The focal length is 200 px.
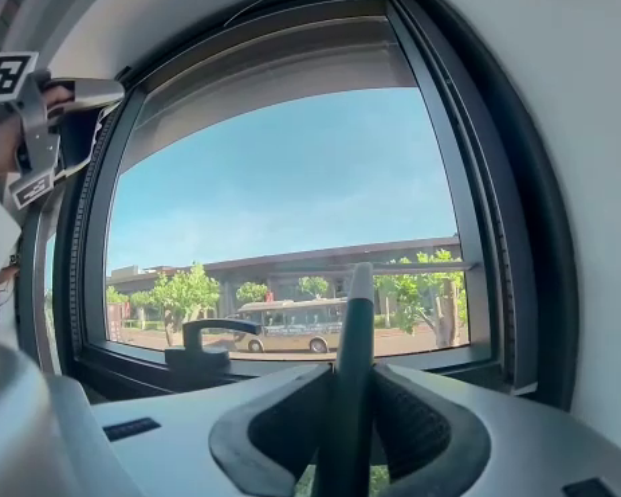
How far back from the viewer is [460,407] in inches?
1.78

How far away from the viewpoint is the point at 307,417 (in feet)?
0.247

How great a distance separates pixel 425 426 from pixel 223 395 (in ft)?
0.257

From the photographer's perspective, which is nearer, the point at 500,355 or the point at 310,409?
the point at 310,409

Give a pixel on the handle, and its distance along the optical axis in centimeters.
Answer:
(344, 430), 7.5 centimeters

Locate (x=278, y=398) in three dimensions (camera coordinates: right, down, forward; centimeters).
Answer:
(-1.4, 5.6, 6.7)

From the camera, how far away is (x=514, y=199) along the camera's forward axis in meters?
0.147

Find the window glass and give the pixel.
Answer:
(279, 190)

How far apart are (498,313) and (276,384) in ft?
0.766

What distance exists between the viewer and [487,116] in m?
0.161

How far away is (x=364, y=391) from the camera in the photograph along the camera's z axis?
0.088 meters

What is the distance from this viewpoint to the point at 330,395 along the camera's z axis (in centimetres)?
9.1

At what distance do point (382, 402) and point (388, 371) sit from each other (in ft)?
0.054

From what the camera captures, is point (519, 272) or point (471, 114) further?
point (471, 114)

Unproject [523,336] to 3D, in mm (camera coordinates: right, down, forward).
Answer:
(203, 83, 118)

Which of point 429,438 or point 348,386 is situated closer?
point 429,438

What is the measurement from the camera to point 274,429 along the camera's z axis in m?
0.059

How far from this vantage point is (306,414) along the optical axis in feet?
0.245

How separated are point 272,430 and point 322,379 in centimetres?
3.8
